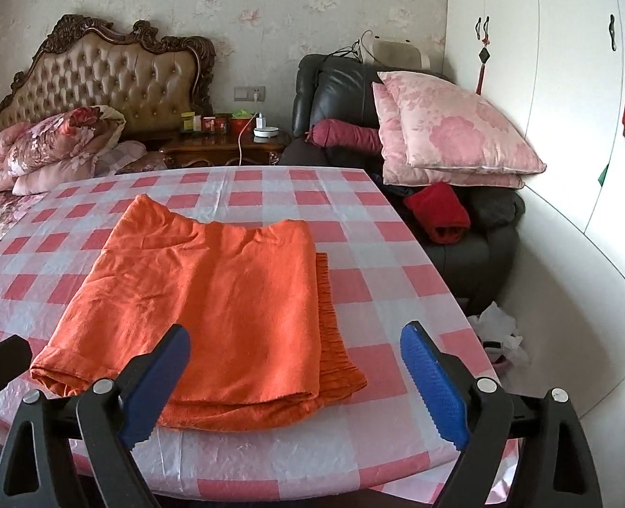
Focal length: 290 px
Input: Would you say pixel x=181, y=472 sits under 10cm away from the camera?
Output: no
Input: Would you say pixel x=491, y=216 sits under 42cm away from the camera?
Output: no
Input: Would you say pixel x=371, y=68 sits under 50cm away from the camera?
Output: no
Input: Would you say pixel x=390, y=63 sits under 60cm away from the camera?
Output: no
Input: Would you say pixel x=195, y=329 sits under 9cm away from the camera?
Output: no
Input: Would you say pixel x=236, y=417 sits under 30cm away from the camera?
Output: yes
